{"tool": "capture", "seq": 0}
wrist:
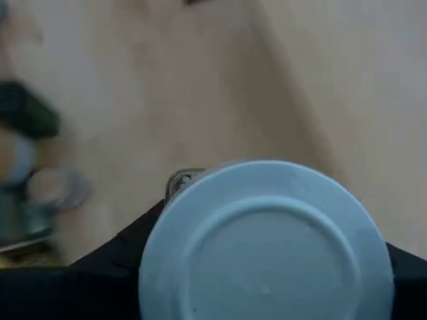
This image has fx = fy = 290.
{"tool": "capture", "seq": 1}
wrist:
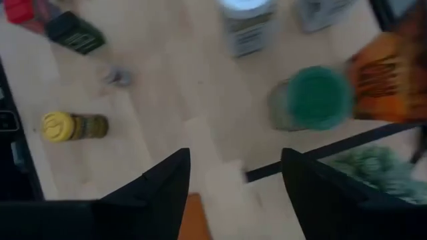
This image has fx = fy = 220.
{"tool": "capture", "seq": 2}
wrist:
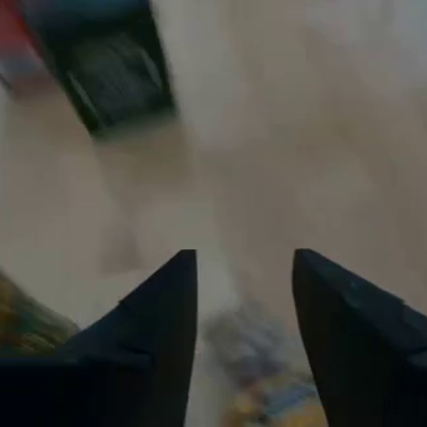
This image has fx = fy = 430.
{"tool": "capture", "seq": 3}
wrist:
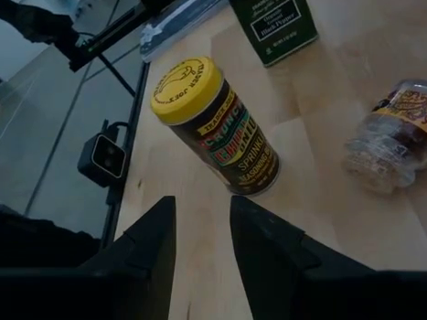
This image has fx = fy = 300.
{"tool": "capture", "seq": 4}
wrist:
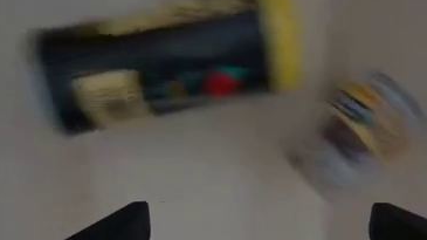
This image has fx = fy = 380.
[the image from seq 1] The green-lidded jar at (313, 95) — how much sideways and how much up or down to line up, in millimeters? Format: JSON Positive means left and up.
{"left_mm": -64, "up_mm": 17}
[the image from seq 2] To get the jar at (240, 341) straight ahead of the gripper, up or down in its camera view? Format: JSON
{"value": "down"}
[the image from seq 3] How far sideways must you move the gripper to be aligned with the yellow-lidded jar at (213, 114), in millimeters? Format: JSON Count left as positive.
{"left_mm": -13}
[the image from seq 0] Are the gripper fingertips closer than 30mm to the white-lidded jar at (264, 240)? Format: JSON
{"value": false}
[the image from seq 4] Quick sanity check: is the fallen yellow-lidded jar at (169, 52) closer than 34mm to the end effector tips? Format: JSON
{"value": false}
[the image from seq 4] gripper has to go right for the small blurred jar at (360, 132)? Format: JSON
{"value": true}
